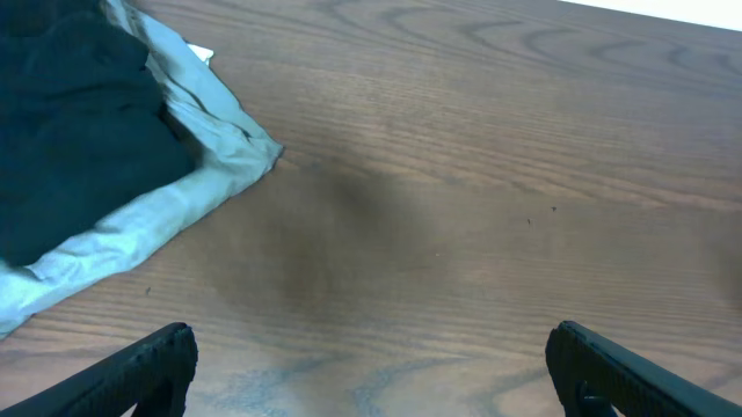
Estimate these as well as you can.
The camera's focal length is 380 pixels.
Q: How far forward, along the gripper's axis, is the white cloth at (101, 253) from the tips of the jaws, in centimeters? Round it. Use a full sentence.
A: The forward offset of the white cloth at (101, 253) from the gripper's fingertips along the gripper's axis is 19 cm.
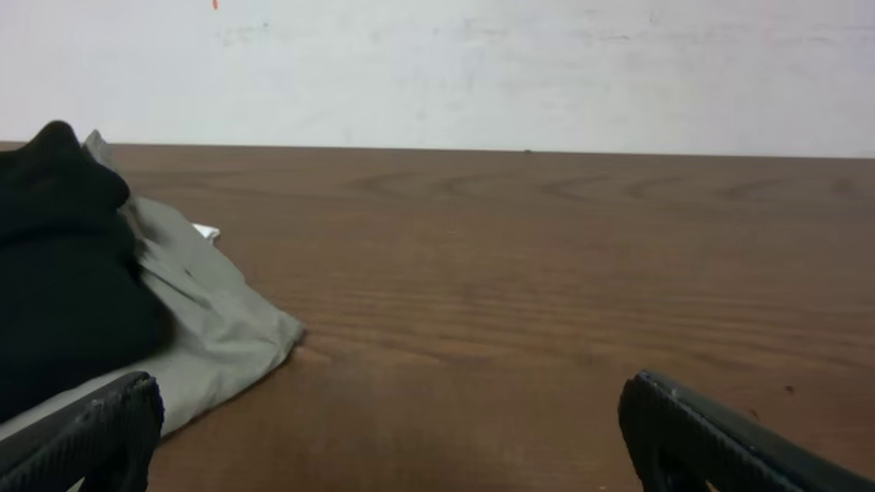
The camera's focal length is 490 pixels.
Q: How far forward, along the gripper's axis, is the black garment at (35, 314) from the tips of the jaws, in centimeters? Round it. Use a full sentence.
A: The forward offset of the black garment at (35, 314) from the gripper's fingertips along the gripper's axis is 12 cm.
